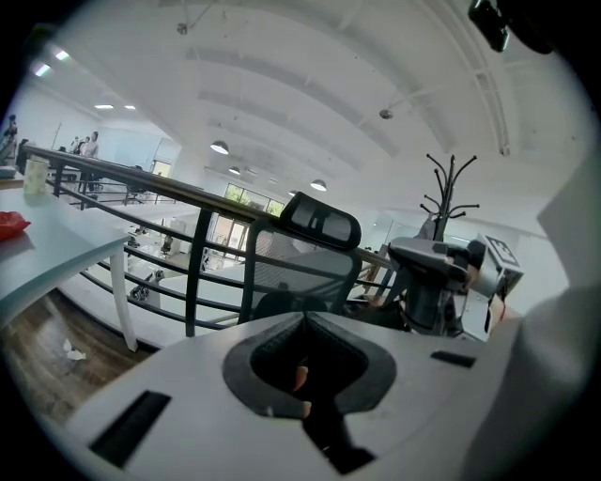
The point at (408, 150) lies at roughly 2.53 m from the camera.
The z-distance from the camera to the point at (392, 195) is 3.26 m.
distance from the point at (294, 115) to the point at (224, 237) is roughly 5.47 m
